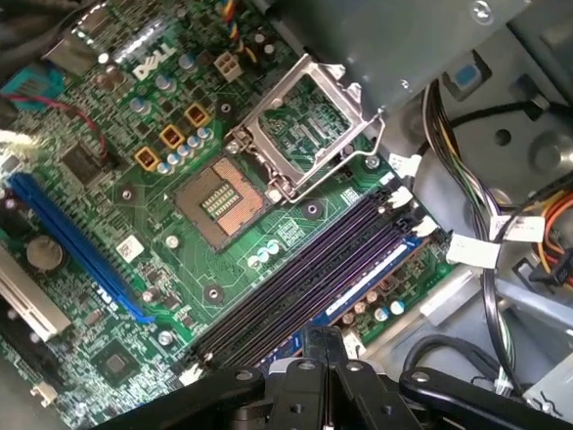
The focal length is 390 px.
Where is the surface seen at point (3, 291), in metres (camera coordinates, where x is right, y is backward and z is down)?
(-0.154, -0.211, 0.042)

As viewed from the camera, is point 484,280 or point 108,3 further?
point 108,3

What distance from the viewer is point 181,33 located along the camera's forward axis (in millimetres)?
217

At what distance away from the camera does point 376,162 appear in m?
0.217

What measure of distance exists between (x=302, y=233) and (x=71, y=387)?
0.542ft

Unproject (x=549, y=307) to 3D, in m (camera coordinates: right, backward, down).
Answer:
(0.114, -0.163, 0.040)

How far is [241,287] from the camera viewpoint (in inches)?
8.82

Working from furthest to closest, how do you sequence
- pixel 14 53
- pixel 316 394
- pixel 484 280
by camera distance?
pixel 484 280
pixel 14 53
pixel 316 394

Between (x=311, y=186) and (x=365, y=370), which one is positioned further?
(x=311, y=186)

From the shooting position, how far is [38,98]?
0.701 feet

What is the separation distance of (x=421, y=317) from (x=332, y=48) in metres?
0.162

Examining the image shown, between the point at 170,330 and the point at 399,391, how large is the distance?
158mm

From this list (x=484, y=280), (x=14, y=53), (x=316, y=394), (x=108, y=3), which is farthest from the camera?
(x=108, y=3)

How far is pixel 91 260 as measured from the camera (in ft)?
0.704

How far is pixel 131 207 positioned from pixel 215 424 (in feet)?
0.518

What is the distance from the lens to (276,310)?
0.219m

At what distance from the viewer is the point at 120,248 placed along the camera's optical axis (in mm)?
224

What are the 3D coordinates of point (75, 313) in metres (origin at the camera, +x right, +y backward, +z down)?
(-0.124, -0.227, 0.058)

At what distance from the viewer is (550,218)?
18.4cm

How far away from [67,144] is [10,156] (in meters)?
0.034

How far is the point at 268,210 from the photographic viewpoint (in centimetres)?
22.1

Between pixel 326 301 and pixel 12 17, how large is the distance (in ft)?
0.629

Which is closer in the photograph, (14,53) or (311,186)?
(14,53)
